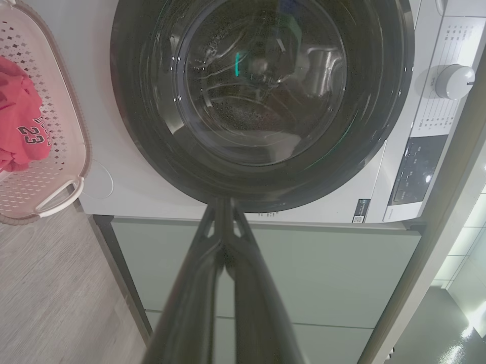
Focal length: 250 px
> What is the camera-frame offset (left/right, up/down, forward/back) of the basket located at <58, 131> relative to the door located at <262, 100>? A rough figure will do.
left: 40 centimeters, then down: 6 centimeters, then back: 0 centimeters
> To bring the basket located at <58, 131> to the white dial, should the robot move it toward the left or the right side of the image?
right
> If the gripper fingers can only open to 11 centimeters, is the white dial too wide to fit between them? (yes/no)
no
